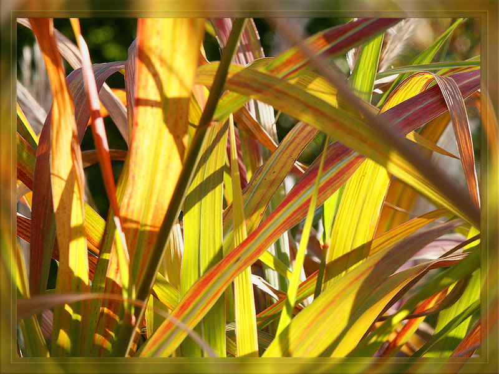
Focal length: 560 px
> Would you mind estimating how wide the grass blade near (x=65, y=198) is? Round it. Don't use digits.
one centimetre
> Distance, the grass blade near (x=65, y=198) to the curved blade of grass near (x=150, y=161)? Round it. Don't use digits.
four centimetres
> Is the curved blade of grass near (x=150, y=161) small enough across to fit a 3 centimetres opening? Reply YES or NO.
YES
